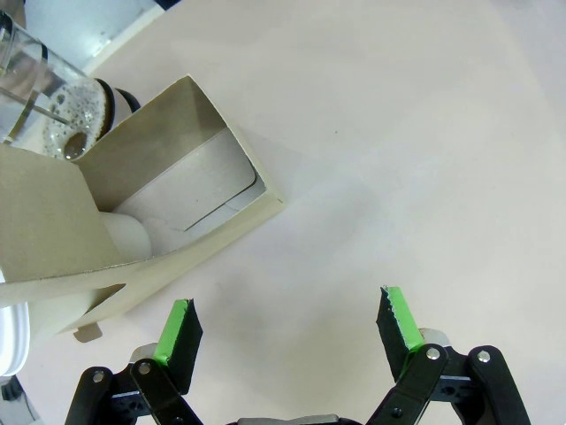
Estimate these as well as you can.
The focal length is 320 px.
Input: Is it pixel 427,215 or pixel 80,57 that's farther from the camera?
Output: pixel 80,57
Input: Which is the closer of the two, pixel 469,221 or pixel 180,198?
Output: pixel 469,221
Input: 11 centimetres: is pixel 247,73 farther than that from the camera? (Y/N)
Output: Y
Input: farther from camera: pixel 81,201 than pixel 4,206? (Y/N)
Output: Y
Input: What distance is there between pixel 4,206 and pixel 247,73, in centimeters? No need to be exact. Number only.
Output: 22
